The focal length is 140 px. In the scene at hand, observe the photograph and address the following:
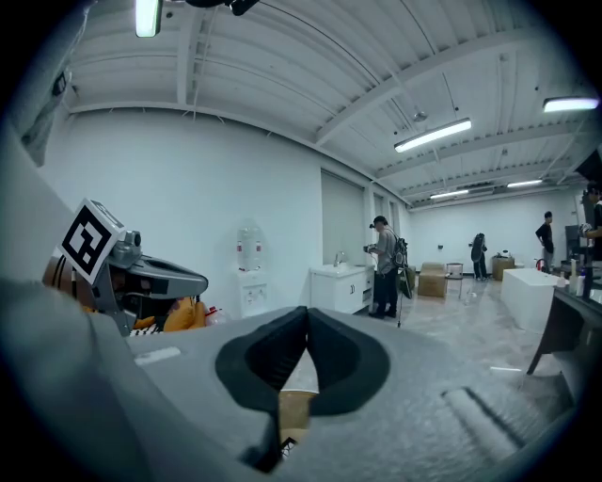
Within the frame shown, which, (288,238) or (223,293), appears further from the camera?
(288,238)

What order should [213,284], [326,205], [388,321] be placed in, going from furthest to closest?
[326,205], [388,321], [213,284]

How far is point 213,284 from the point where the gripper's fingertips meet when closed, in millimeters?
1640

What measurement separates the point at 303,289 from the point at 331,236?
1078mm

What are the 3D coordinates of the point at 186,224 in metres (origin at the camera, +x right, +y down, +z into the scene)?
(-1.226, -0.111, 1.220)

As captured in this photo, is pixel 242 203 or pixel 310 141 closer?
pixel 242 203

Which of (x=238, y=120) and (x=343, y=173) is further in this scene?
(x=343, y=173)

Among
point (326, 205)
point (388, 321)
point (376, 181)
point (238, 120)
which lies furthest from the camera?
point (376, 181)

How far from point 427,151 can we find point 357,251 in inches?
100.99

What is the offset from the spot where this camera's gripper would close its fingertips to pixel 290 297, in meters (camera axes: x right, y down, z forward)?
(-0.201, 0.786, 1.733)

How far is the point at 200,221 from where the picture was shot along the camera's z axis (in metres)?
1.307

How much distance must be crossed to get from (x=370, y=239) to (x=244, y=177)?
2.883m

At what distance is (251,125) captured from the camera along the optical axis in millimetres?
1652

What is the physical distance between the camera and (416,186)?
11.682ft

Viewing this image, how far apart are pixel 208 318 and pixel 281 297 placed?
0.917m

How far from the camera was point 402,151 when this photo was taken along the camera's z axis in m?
1.770

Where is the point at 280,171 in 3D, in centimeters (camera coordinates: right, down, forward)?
(-34.5, -88.6, 187.9)

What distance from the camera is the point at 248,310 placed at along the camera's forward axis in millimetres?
1258

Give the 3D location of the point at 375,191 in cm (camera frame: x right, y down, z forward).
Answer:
(186.0, -115.7, 347.1)

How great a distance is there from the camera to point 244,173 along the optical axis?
5.219 feet

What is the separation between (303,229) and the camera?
203.1 centimetres

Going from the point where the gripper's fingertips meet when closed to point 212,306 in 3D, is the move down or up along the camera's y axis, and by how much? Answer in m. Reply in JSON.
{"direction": "down", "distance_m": 0.719}

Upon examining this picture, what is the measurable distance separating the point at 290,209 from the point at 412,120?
228.3cm

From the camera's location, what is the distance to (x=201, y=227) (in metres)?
1.309

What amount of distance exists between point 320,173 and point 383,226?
1345mm

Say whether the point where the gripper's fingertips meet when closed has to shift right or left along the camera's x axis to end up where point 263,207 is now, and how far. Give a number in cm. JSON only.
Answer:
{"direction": "left", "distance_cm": 51.2}

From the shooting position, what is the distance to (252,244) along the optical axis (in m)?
1.392
